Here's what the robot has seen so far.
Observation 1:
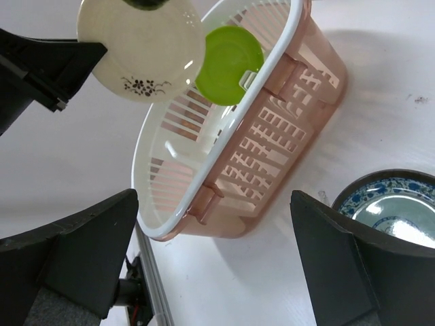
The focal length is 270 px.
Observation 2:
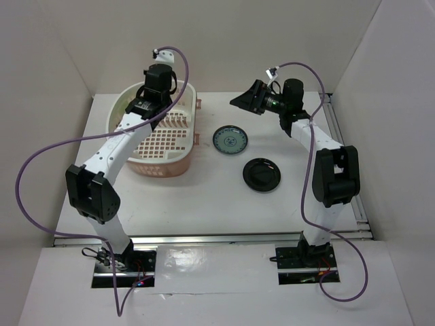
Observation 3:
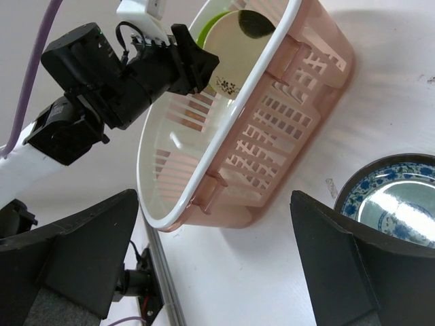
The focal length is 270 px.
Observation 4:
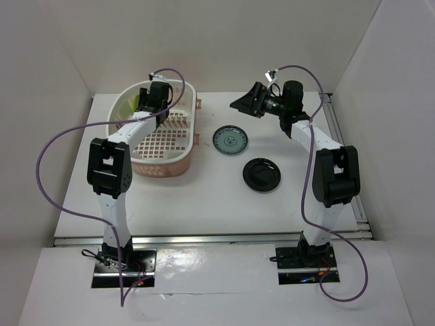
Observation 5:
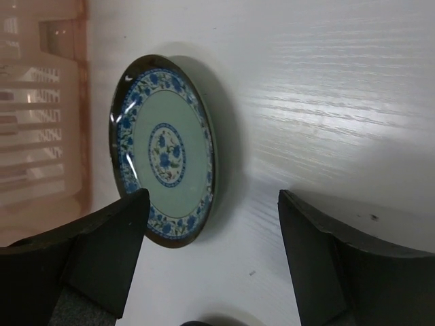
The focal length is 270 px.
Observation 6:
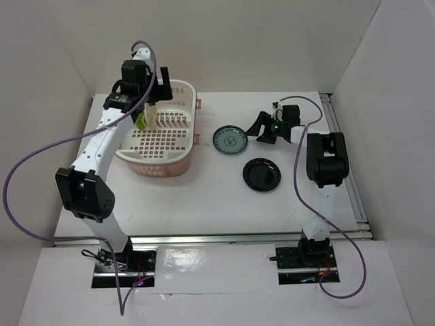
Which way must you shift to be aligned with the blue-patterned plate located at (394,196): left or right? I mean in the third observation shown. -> Confirmed: right.
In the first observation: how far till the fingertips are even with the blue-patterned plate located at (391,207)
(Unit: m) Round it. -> 0.07 metres more.
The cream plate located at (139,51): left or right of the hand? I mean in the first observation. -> Left, judging by the image.
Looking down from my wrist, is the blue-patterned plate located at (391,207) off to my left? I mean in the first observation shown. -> no
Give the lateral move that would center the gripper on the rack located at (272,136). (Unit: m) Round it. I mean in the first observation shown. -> About 0.07 metres right, I think.
